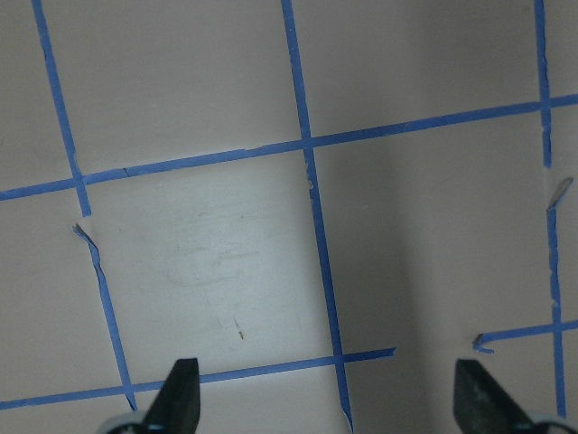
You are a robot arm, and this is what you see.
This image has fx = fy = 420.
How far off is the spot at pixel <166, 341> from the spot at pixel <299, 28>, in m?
It's about 0.361 meters.
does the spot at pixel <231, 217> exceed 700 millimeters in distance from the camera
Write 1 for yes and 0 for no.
0
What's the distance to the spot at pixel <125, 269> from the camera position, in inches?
17.9 inches from the camera.
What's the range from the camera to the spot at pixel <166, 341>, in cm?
Roughly 46.8 centimeters from the viewpoint.
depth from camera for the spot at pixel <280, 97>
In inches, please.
It's about 16.6 inches away.
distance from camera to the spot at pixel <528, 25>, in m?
That's 0.408 meters.
